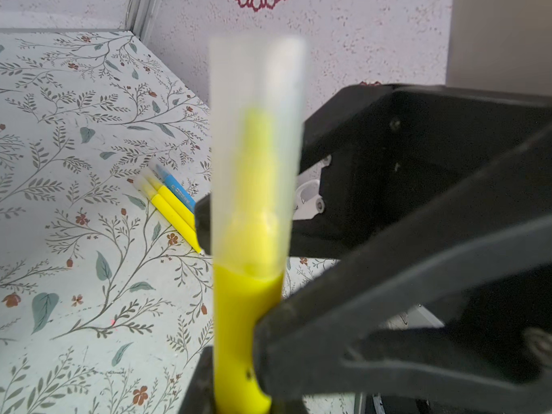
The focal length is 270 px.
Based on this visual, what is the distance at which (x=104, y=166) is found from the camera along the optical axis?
328 millimetres

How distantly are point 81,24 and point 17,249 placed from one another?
0.460 meters

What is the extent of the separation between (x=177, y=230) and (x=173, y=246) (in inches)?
0.92

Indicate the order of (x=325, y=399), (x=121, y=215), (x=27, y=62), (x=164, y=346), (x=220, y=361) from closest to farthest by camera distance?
(x=220, y=361), (x=325, y=399), (x=164, y=346), (x=121, y=215), (x=27, y=62)

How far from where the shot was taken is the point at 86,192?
0.297m

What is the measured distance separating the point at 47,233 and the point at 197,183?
0.201 meters

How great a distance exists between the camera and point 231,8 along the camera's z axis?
53.5 cm

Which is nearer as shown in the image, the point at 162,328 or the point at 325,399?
the point at 325,399

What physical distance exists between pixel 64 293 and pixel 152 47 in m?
0.591

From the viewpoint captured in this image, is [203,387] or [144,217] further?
[144,217]

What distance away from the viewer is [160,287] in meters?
0.291

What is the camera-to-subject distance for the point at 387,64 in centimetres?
49.4

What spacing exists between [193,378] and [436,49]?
557mm

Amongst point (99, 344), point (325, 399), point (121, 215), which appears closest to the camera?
point (325, 399)

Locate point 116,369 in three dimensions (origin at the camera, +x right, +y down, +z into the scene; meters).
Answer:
(-0.143, 0.136, 0.228)

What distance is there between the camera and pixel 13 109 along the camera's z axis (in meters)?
0.296

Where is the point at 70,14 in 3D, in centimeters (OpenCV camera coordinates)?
(-37.4, -32.7, 45.3)

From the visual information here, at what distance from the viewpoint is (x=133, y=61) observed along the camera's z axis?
1.575 ft

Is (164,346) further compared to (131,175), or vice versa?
(131,175)

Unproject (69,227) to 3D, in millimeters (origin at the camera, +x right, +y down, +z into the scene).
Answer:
(-219, 20, 265)

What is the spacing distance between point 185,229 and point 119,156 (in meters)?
0.133

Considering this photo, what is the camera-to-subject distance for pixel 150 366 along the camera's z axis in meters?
0.246

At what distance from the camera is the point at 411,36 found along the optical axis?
18.43 inches
